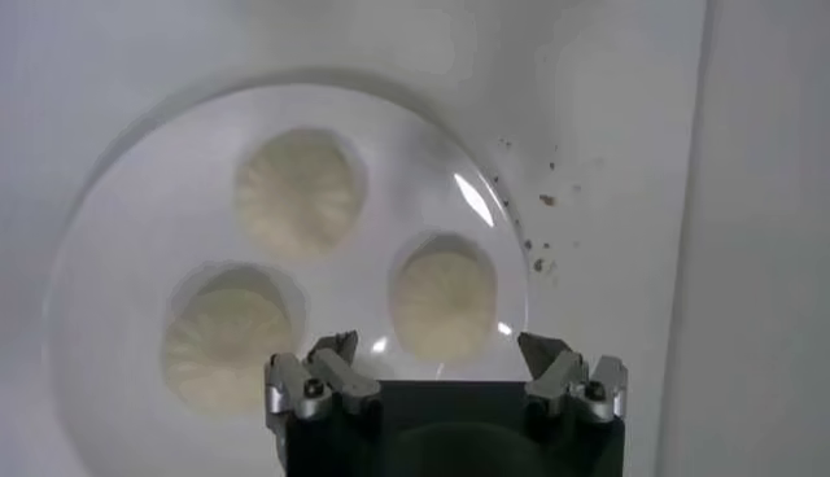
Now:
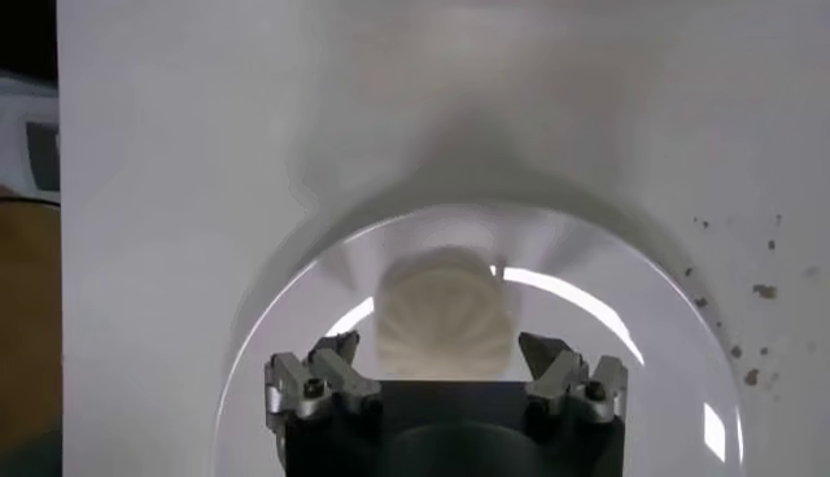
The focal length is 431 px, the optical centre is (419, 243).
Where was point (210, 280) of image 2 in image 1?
[54, 141]
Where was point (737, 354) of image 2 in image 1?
[528, 247]
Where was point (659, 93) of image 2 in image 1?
[478, 39]
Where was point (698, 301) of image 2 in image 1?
[505, 202]
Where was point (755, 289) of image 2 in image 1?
[541, 198]
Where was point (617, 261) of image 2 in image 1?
[440, 154]
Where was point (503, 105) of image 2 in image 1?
[358, 26]
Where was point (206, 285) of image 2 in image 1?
[49, 146]
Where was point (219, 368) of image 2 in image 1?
[56, 232]
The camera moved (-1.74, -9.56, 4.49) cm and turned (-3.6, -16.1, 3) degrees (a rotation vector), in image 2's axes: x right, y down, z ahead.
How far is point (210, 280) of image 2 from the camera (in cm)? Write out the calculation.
Same point in image 1: (54, 141)
Lens distortion: small
With the camera's turn undone = (54, 141) rotated by (3.6, 16.1, -3) degrees = (218, 145)
Shift in y = 145 - 280 = -135 px
Pixels from centre = 145 - 243 = -98 px
Depth = (focal length * move down - pixels from centre * move ahead) / shift = (431 * (-9.56) - (-98) * 4.49) / (-135) = (-4120.36 - (-440.02)) / (-135) = -3680.34 / (-135) = 27.3 cm
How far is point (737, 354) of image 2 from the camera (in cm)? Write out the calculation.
Same point in image 1: (528, 247)
Lens distortion: small
With the camera's turn undone = (528, 247) rotated by (3.6, 16.1, -3) degrees = (670, 209)
Shift in y = 209 - 354 = -145 px
Pixels from centre = 209 - 243 = -34 px
Depth = (focal length * move down - pixels from centre * move ahead) / shift = (431 * (-9.56) - (-34) * 4.49) / (-145) = (-4120.36 - (-152.66)) / (-145) = -3967.7 / (-145) = 27.4 cm
